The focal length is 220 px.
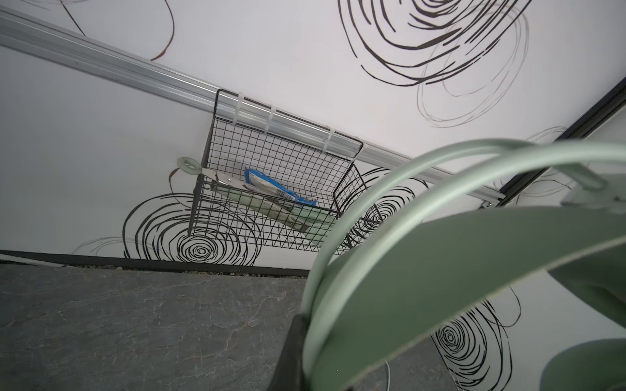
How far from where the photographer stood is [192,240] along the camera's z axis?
21.77 inches

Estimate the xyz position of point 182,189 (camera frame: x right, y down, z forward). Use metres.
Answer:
(-0.273, -0.018, 0.463)

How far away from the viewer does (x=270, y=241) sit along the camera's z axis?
0.616 meters

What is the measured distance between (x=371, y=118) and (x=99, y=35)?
421 mm

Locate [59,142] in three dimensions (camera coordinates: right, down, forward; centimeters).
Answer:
(-41.6, -8.8, 36.0)

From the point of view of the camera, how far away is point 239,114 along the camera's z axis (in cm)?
33.5

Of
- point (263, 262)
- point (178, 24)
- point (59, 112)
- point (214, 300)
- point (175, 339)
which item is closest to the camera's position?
point (178, 24)

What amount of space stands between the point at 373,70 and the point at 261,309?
0.549 m

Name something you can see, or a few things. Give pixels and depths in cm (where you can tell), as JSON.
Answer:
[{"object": "blue packet", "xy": [271, 185], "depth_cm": 33.8}, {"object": "black wire basket", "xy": [237, 152]}]

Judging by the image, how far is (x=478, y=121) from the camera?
0.474 meters

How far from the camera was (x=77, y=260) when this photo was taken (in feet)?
1.568

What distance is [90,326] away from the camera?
40.2 centimetres

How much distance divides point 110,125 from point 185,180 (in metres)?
0.140

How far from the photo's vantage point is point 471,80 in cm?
41.0

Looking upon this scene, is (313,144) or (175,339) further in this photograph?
(175,339)

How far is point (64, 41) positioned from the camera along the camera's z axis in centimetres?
26.1

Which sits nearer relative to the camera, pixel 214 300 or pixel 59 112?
pixel 59 112

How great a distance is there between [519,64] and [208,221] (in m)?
0.707
